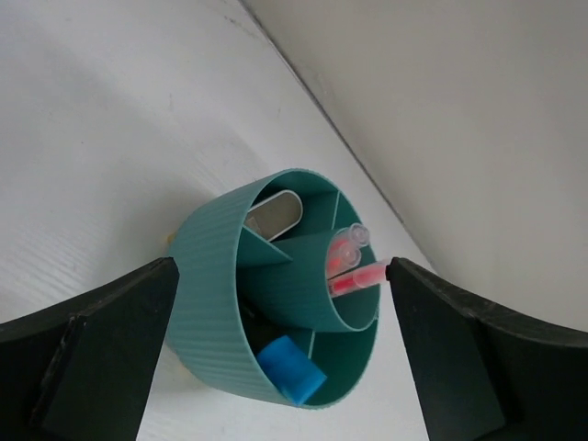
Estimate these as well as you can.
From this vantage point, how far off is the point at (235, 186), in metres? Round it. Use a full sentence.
The point at (235, 186) lies at roughly 0.32 metres from the camera.

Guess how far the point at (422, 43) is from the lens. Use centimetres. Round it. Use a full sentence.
The point at (422, 43) sits 38 centimetres from the camera.

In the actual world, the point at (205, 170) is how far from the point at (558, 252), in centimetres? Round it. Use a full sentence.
The segment joining the point at (205, 170) and the point at (558, 252) has a length of 57 centimetres.

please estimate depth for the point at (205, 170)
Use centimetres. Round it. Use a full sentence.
The distance between the lens and the point at (205, 170) is 29 centimetres.

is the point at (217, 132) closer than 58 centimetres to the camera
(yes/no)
Yes

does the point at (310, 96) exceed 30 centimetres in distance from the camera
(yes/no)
Yes

